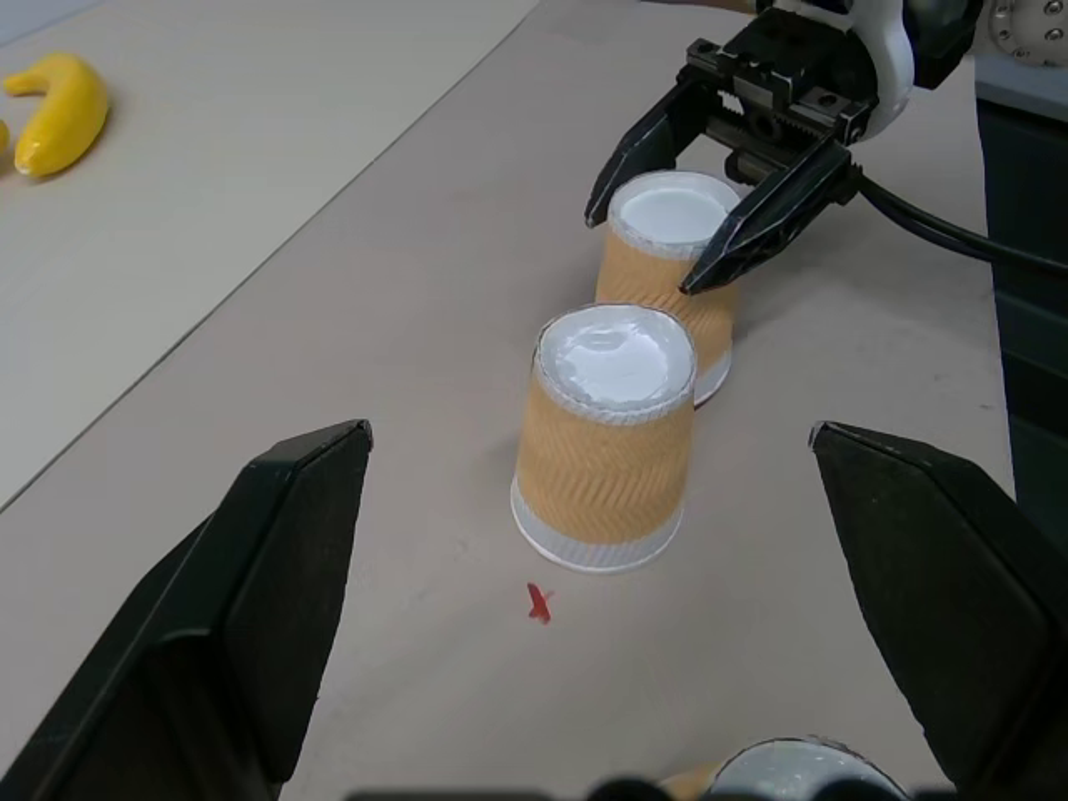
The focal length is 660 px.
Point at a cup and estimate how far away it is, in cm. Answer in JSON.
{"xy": [603, 466], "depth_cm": 20.9}
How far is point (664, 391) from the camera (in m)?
0.201
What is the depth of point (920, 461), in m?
0.077
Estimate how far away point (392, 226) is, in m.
0.397
